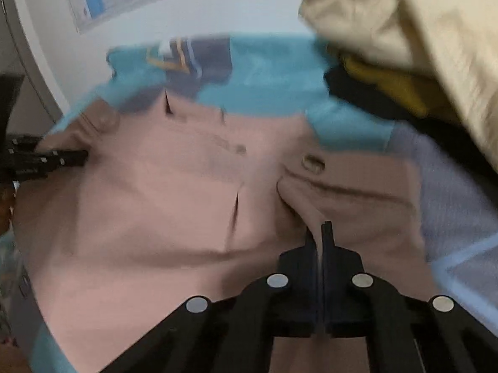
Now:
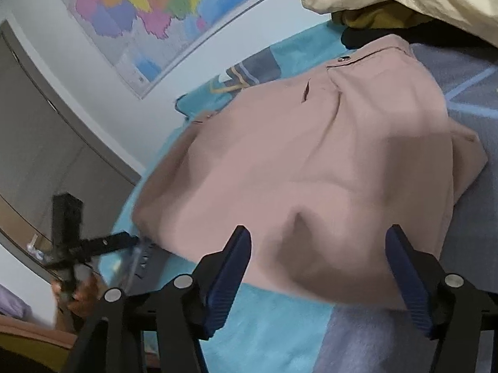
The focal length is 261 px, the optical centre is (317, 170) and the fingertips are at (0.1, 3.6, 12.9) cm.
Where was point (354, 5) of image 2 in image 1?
[376, 57]
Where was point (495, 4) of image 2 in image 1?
out of view
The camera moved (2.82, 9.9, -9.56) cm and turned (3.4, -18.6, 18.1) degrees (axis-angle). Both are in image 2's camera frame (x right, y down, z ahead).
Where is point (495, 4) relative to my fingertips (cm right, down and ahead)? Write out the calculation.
In image 1: out of view, so can't triangulate
Depth by eye ≈ 11.8 cm
Right of the camera ≈ 12.1 cm
Down from the camera ≈ -11.2 cm
From the fingertips = (right, down, depth) - fingertips = (12.1, -11.2, 11.8) - (0.1, 3.6, 12.9) = (12.0, -14.8, -1.1) cm
Between the fingers? no
